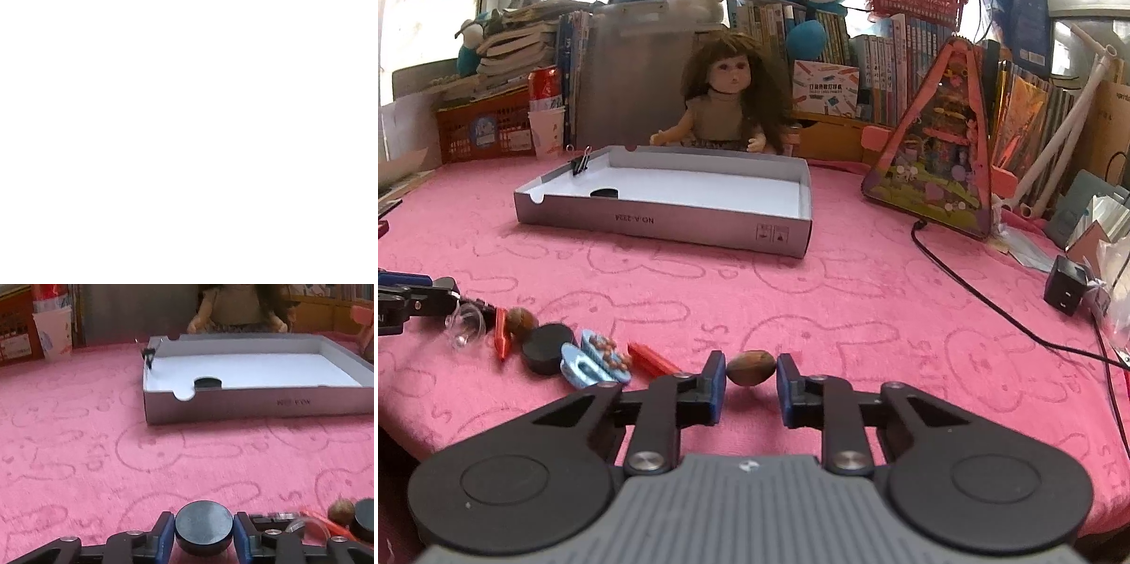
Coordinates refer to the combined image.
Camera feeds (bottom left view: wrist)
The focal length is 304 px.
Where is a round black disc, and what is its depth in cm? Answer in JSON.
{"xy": [203, 524], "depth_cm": 14.6}
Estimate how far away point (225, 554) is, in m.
0.174
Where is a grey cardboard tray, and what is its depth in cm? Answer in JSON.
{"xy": [268, 402], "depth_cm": 29.6}
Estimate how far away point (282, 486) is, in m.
0.223
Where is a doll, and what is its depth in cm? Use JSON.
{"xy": [244, 296], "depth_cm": 50.4}
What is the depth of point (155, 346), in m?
0.459
